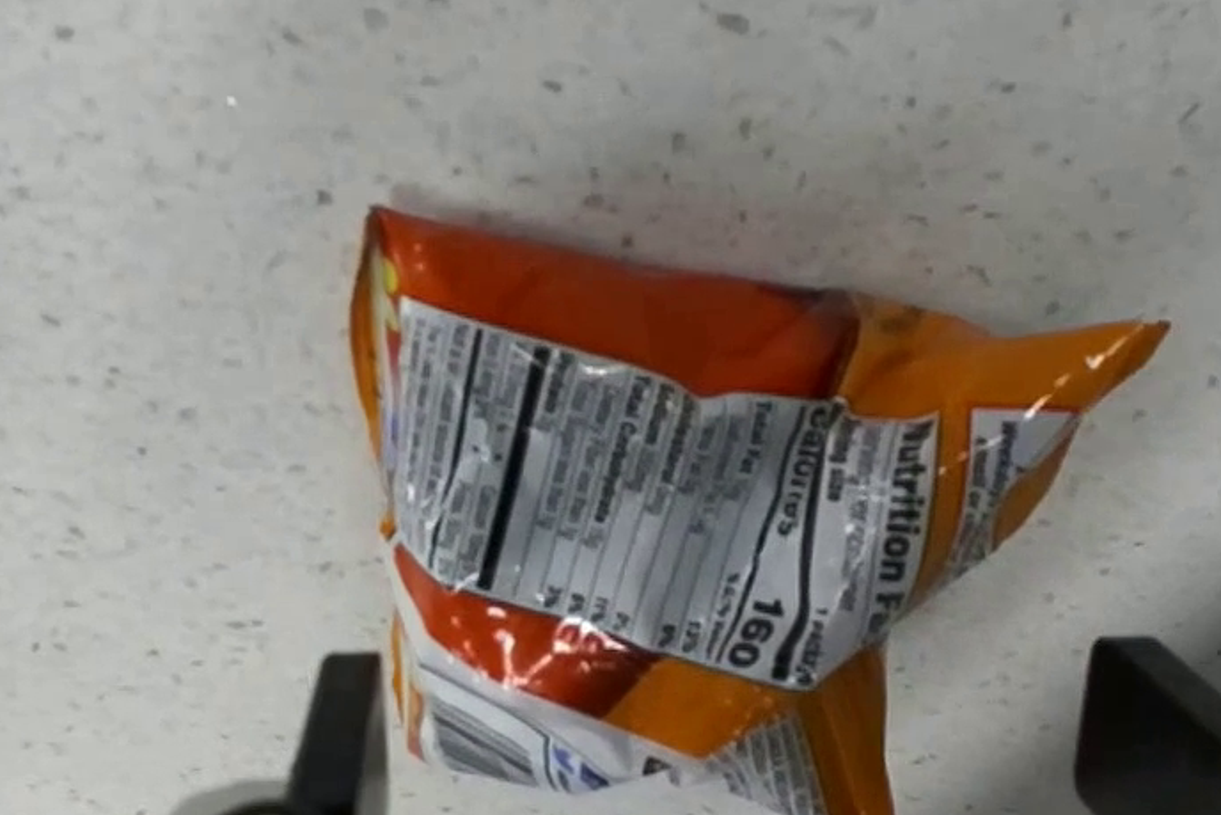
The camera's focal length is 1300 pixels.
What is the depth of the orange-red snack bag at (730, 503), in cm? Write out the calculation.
True size: about 7.6 cm
Opposite edges: (691, 772), (763, 282)
Size in the image = sqrt((763 - 691)^2 + (772 - 282)^2) = 495 px
Distance from the camera = focal length * true size / size in the image = 1300 * 7.6 / 495 = 20.0 cm
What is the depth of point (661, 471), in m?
0.186
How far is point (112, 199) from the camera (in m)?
0.189
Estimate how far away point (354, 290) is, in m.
0.201
